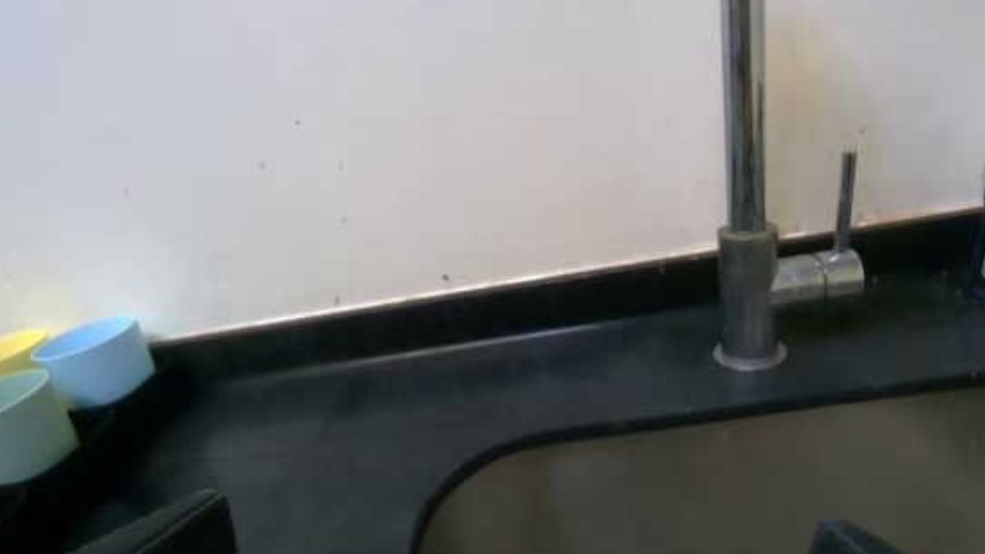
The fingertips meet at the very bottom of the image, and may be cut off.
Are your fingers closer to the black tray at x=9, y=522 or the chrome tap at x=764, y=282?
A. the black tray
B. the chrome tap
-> B
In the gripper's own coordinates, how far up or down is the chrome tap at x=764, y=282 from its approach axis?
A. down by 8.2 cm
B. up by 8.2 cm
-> A
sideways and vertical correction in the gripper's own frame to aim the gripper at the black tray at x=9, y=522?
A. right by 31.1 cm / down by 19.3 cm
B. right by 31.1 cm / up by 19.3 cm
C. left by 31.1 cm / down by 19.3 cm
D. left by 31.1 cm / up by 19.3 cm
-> C
